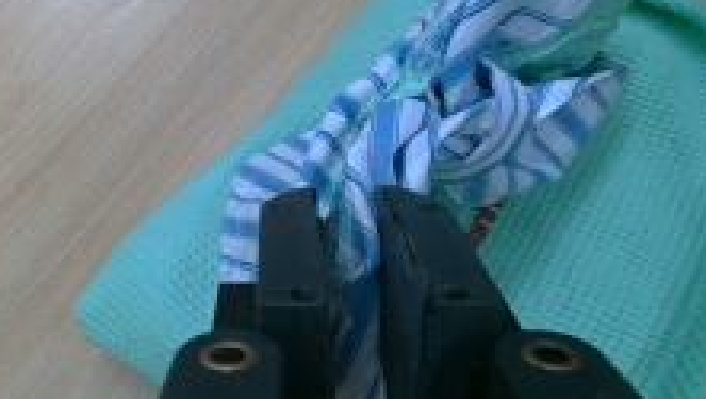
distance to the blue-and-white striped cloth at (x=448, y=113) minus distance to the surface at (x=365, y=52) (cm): -9.9
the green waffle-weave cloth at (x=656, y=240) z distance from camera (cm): 18.7
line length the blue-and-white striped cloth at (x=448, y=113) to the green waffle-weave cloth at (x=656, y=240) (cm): 10.6
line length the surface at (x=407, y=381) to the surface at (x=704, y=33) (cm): 17.6
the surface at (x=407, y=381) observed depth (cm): 7.9
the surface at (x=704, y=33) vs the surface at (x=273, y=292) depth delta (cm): 13.6
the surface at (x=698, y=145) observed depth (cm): 19.6
